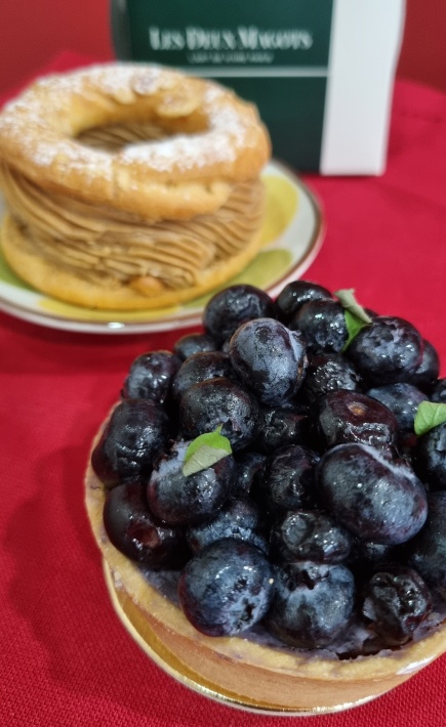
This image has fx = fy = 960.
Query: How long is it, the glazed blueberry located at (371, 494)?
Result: I'd say 0.020m.
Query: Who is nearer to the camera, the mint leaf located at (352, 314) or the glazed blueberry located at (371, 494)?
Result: The nearer one is the glazed blueberry.
